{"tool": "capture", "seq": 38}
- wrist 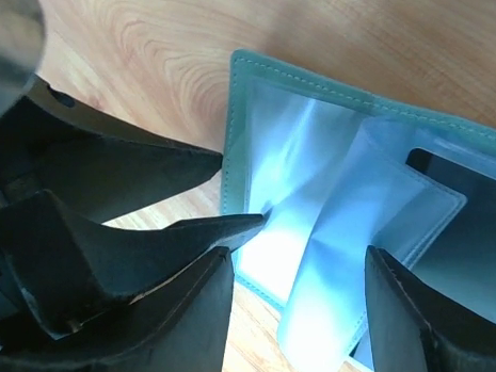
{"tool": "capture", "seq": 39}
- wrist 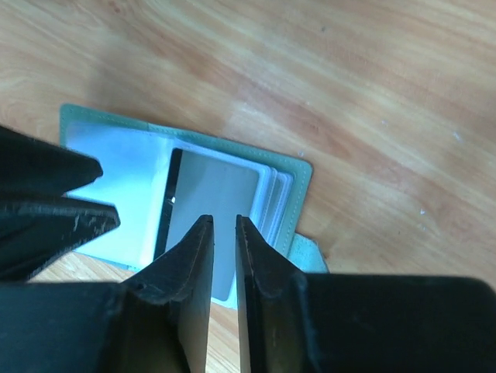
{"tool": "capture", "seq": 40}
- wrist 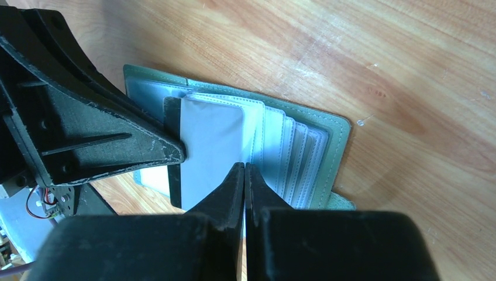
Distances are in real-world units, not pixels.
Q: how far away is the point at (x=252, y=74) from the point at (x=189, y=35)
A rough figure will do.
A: ~0.05 meters
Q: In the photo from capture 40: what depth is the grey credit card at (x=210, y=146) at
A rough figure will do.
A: ~0.16 meters
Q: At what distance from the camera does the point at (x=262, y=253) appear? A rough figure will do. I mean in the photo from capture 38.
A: ~0.20 meters
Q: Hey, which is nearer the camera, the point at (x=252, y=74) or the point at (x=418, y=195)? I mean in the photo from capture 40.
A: the point at (x=418, y=195)
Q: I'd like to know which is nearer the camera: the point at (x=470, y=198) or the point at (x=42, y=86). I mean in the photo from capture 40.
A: the point at (x=470, y=198)
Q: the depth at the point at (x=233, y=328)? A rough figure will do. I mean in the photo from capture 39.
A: ~0.22 meters
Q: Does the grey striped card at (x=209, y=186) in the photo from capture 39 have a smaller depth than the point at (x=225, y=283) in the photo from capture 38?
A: no
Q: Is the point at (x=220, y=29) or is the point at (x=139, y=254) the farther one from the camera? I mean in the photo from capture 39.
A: the point at (x=139, y=254)
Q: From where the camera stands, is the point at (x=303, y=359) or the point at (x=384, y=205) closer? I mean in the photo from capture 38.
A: the point at (x=384, y=205)
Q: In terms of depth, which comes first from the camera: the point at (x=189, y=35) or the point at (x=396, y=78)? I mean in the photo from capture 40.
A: the point at (x=396, y=78)
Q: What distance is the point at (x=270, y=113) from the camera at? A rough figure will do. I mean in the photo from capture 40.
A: ~0.13 meters
